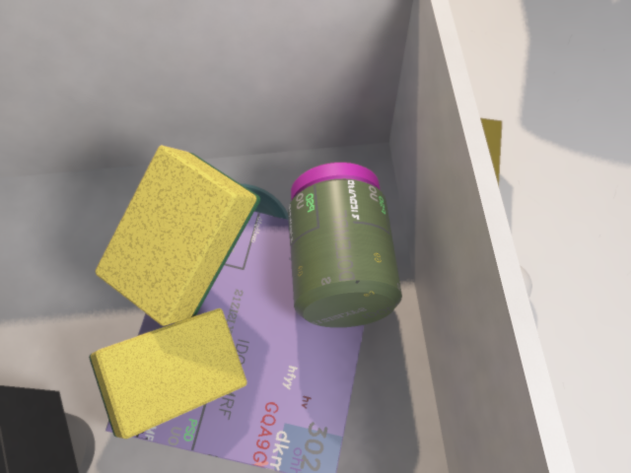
Of the sponge located at (175,236) and the spot at (239,56), the camera is farther from the spot at (239,56).
Looking through the camera, the jar located at (341,247) is about 0.380m away.
From the viewpoint of this photo, the spot at (322,441) is 0.415m away.
Measured from the camera, the spot at (525,164) is 0.561m away.
The camera sees the spot at (180,395) at a depth of 0.371m.
Looking through the camera, the spot at (376,370) is about 0.475m away.
